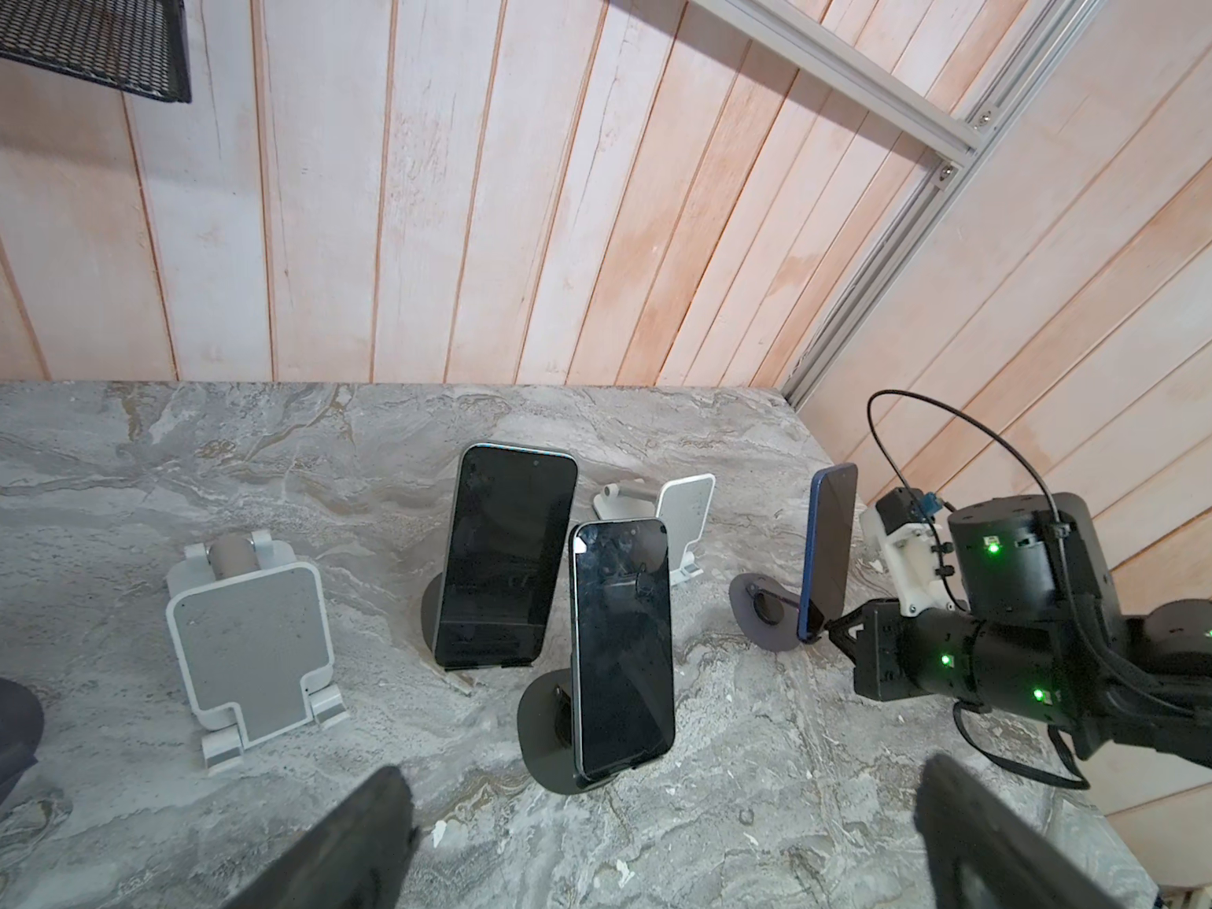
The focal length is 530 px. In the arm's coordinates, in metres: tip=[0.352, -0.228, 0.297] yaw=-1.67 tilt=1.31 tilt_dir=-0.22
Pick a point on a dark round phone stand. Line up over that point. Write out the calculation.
Dark round phone stand: at (544, 716)
Where the gripper would land: below the image
Offset right in the image ≈ 0.032 m
Offset up in the image ≈ 0.141 m
Image right, in the arm's axes = (cos(yaw), sin(yaw)) = (cos(-1.67), sin(-1.67)) = (-0.099, -0.995)
Image up, in the arm's axes = (-sin(yaw), cos(yaw)) = (0.995, -0.099)
Move = offset right * image right + offset up * image up = 0.032 * (-0.099, -0.995) + 0.141 * (0.995, -0.099) = (0.137, -0.046) m
New position = tip + move = (0.352, -0.228) + (0.137, -0.046) = (0.489, -0.274) m
Distance to move = sqrt(0.137^2 + (-0.046)^2) = 0.145 m
Lined up already (within 0.02 m)? 0.145 >= 0.02, so no
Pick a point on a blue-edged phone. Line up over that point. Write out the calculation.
Blue-edged phone: at (832, 489)
Where the gripper would land: below the image
Offset right in the image ≈ 0.224 m
Offset up in the image ≈ 0.298 m
Image right, in the arm's axes = (cos(yaw), sin(yaw)) = (cos(-1.67), sin(-1.67)) = (-0.099, -0.995)
Image up, in the arm's axes = (-sin(yaw), cos(yaw)) = (0.995, -0.099)
Move = offset right * image right + offset up * image up = 0.224 * (-0.099, -0.995) + 0.298 * (0.995, -0.099) = (0.274, -0.252) m
New position = tip + move = (0.352, -0.228) + (0.274, -0.252) = (0.626, -0.480) m
Distance to move = sqrt(0.274^2 + (-0.252)^2) = 0.372 m
Lined up already (within 0.02 m)? 0.372 >= 0.02, so no
